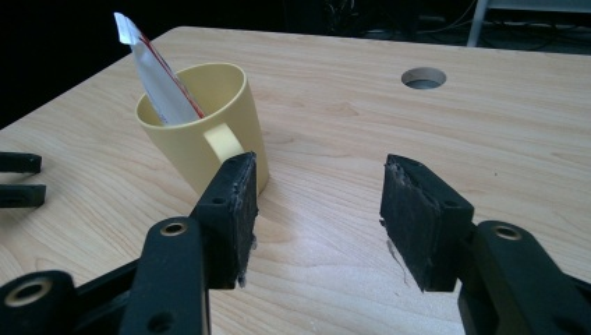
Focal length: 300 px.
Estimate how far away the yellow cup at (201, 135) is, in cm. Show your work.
Real size ≈ 7.5 cm
Opposite edges: (156, 146), (258, 122)
Apparent size = √((258 - 156)² + (146 - 122)²) = 105 px
Distance = focal length · real size / apparent size = 300 · 7.5 / 105 = 21.4 cm
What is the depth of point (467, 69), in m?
0.353
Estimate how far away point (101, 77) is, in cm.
54.3
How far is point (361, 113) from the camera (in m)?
0.331
